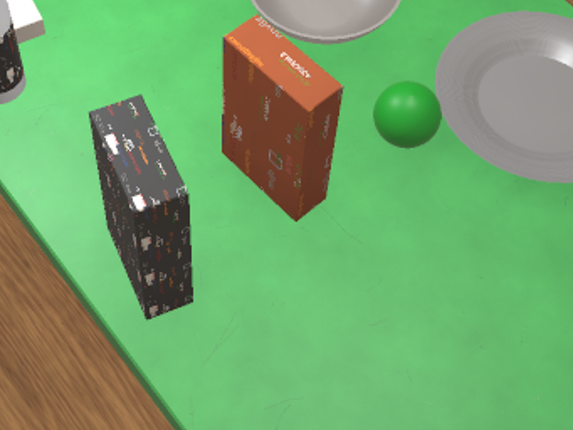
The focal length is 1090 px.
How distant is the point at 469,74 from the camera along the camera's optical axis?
3.186 ft

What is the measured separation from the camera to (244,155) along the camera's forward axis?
89.2 centimetres

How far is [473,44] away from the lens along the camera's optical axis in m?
0.982

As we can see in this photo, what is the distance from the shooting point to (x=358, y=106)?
3.143 ft

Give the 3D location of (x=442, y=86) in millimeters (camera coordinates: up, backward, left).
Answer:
(112, -952, -136)

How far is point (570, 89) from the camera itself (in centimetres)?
97.4

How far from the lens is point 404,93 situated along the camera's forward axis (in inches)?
35.34

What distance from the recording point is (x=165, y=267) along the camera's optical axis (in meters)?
0.785

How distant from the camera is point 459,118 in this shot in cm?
93.9

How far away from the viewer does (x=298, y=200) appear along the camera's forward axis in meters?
0.865
